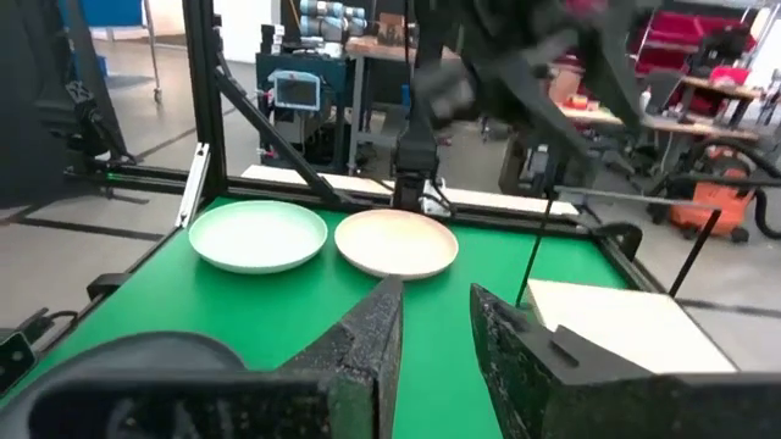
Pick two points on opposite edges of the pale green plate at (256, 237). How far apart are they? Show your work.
Physical span: about 18.8 cm
Opposite edges: (189, 237), (326, 237)
Span in the image = 326 - 189 = 137 px
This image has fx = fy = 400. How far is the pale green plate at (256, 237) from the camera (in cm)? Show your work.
Depth = focal length * physical span / span in the image = 400 * 18.8 / 137 = 54.9 cm
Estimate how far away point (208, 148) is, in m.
0.665
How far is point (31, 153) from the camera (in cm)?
204.0
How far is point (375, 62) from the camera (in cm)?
266.0
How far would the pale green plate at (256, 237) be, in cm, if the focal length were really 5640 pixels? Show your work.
Depth = focal length * physical span / span in the image = 5640 * 18.8 / 137 = 774.0 cm
